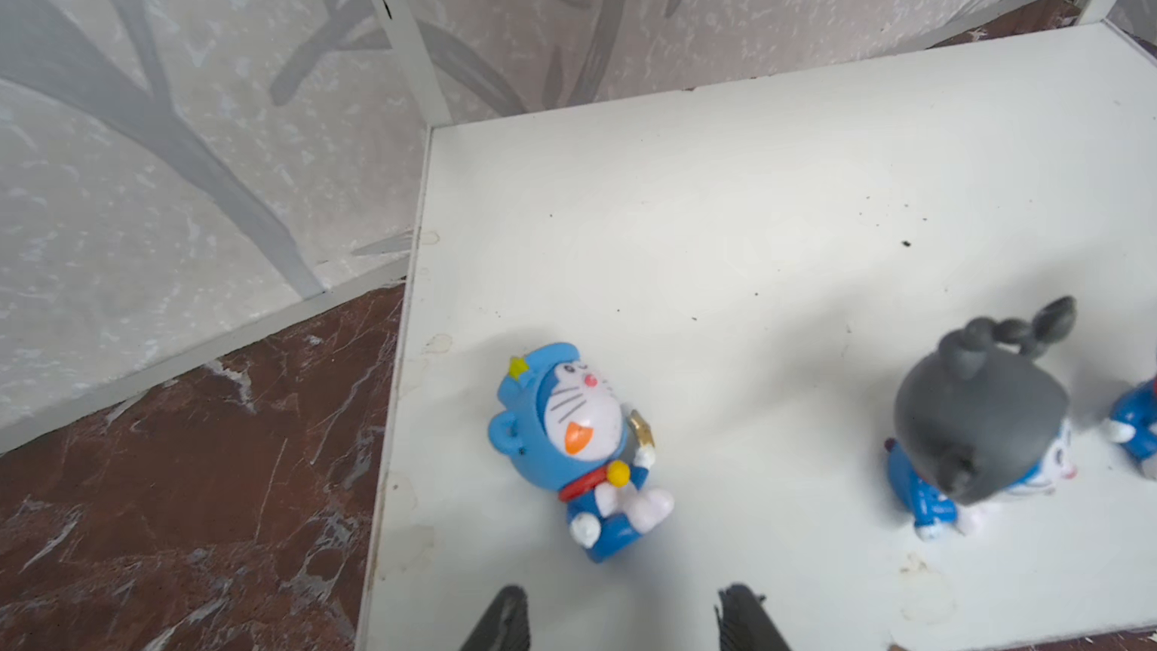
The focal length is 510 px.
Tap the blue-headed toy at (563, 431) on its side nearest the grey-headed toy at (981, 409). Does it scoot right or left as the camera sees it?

Left.

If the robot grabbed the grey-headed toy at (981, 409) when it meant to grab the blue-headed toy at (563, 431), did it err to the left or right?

Right.

